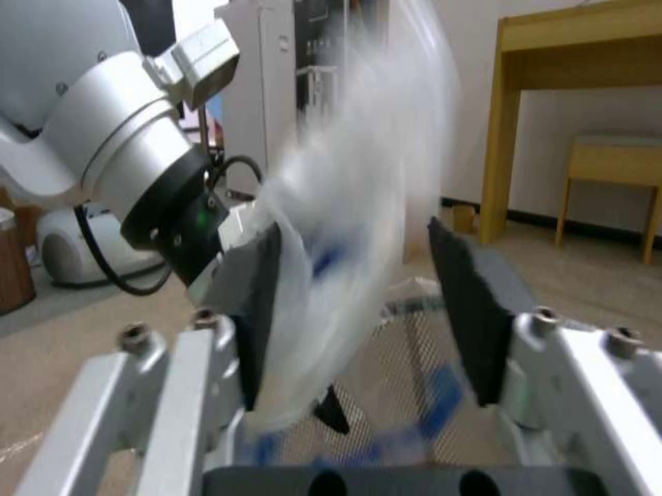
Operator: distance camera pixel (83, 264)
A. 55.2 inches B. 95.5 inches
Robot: A.
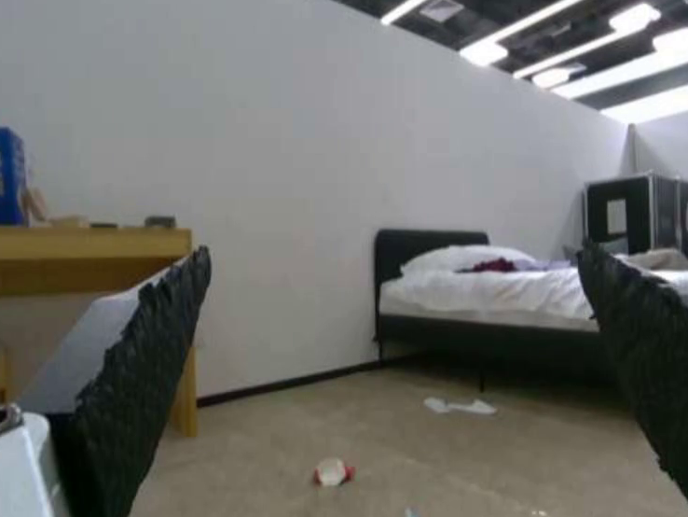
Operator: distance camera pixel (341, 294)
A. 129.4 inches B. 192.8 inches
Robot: A.
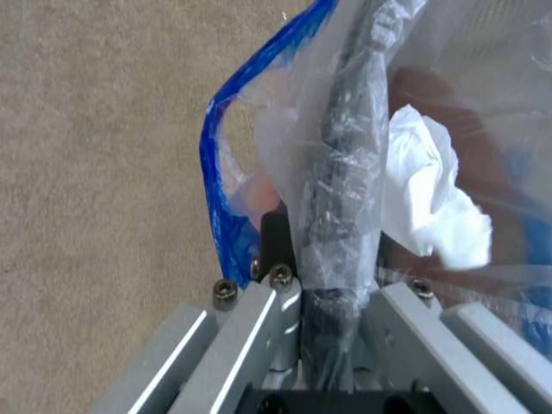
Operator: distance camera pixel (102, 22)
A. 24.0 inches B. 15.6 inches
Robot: B.
